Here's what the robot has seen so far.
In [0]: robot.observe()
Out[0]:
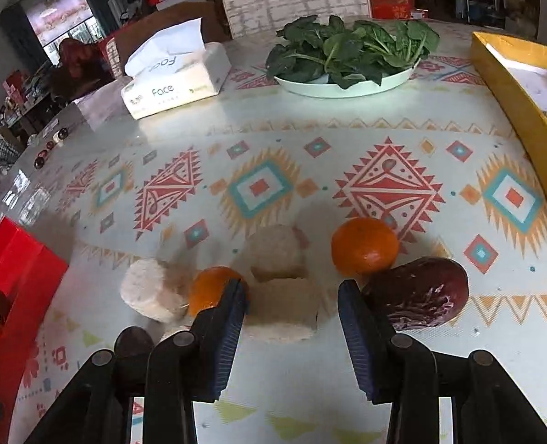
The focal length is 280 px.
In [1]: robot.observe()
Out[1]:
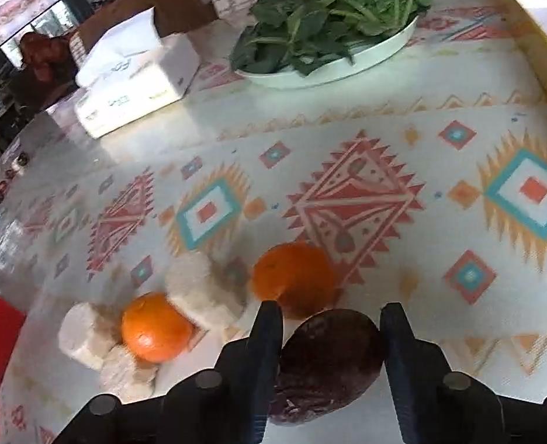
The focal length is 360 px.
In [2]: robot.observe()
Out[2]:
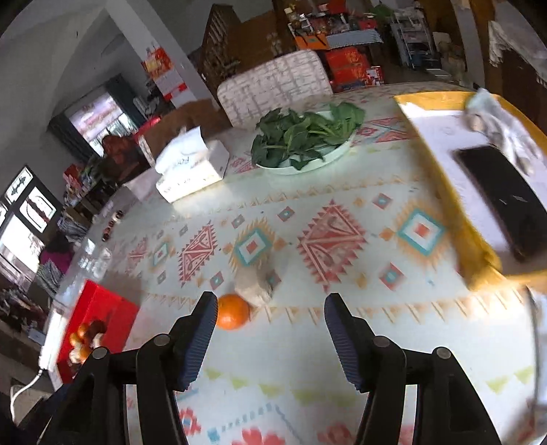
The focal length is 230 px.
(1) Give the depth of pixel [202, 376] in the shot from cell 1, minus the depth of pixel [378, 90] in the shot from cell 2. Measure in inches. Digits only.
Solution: -13.2
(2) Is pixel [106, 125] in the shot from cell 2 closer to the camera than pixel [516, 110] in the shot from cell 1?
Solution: Nope
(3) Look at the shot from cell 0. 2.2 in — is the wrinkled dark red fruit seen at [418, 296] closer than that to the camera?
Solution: Nope
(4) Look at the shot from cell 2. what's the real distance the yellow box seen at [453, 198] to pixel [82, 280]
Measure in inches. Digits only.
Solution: 31.7
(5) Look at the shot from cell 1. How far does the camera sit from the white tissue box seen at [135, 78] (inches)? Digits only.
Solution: 13.1
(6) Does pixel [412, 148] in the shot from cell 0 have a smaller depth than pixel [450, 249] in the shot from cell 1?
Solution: Nope
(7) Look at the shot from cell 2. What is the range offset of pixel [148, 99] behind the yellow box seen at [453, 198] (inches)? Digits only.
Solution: 86.6
